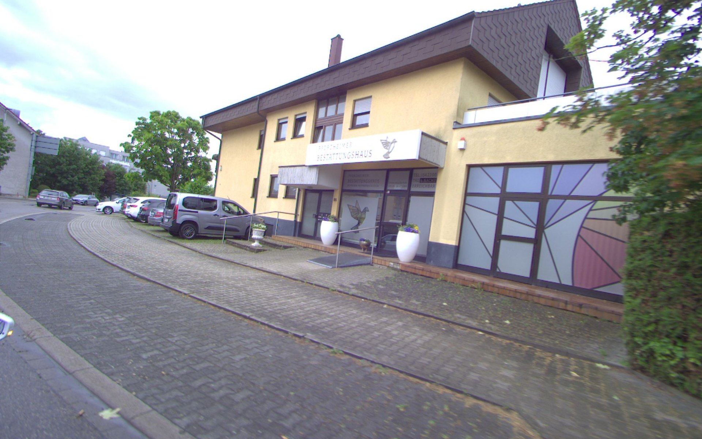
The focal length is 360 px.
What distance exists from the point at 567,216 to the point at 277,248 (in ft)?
30.2

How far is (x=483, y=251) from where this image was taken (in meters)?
9.75

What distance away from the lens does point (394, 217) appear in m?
16.7

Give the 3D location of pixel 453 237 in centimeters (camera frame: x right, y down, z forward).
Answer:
(289, 22, 1032)

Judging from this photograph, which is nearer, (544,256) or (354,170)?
(544,256)

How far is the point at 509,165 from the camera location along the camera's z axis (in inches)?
367

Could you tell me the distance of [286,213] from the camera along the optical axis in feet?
55.9

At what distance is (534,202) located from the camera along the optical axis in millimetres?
8873

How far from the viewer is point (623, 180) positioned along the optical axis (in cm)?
489

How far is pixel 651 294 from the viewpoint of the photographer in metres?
4.14

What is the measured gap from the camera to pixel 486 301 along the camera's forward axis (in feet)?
24.1

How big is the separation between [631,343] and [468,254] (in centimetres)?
572

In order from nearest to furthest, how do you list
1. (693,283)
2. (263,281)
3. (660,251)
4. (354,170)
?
(693,283), (660,251), (263,281), (354,170)

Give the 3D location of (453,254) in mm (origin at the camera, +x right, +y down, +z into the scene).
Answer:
(2868, 678, 10240)

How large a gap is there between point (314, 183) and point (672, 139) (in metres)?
11.3

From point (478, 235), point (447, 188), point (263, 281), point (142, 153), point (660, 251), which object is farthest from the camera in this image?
point (142, 153)

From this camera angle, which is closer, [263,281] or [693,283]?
[693,283]

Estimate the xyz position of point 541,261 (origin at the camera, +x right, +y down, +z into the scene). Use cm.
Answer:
(451, 73, 862)

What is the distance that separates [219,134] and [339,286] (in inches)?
881

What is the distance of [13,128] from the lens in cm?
4552

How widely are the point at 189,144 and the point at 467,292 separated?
33.8 metres

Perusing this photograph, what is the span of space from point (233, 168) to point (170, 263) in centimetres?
1633
